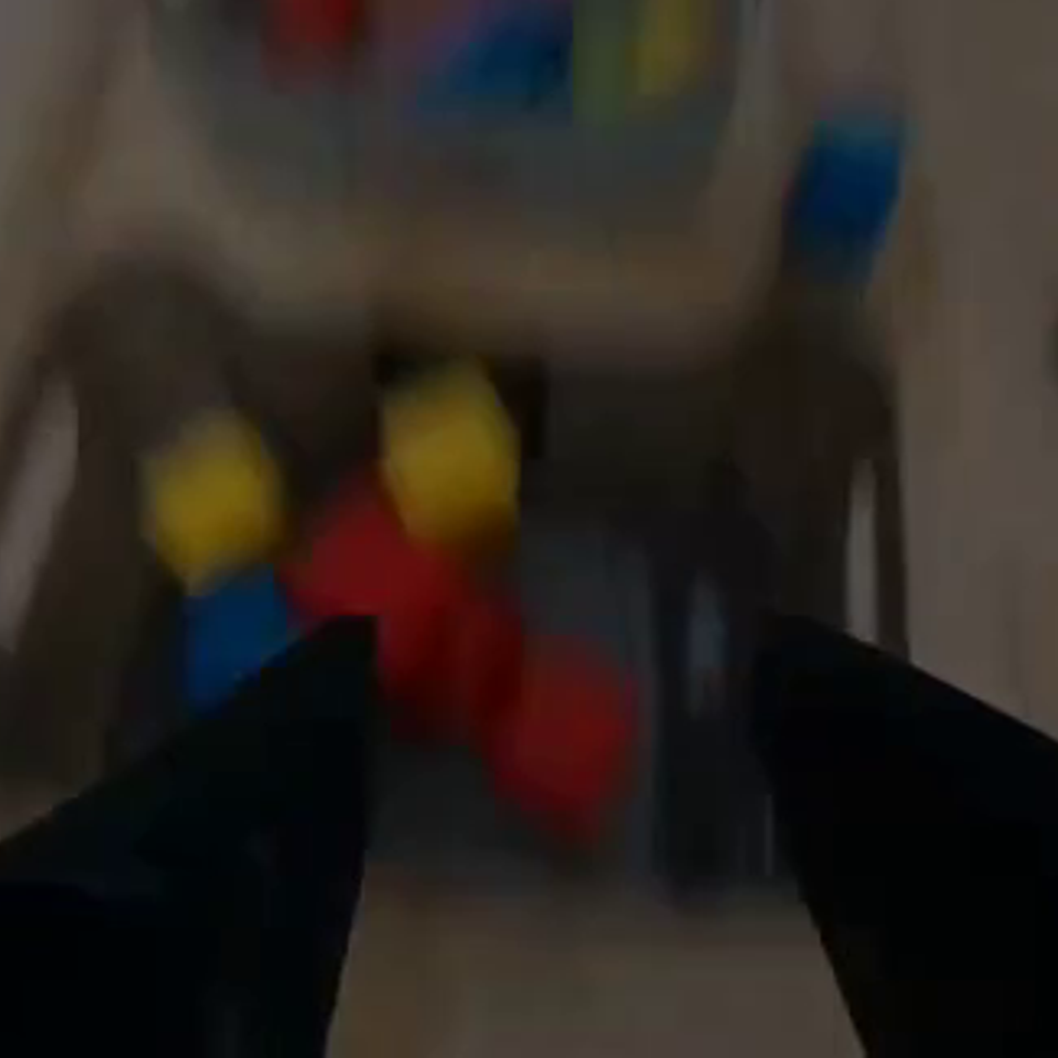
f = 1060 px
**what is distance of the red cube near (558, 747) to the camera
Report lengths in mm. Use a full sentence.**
The depth of the red cube near (558, 747) is 243 mm.

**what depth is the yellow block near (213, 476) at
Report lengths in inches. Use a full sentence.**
The yellow block near (213, 476) lies at roughly 11.1 in from the camera.

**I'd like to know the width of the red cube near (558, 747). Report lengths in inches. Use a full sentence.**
A gripper closing on the red cube near (558, 747) needs an opening of about 1.2 in.

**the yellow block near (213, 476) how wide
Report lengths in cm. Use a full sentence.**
A grasp on the yellow block near (213, 476) requires a jaw opening of about 3.7 cm.

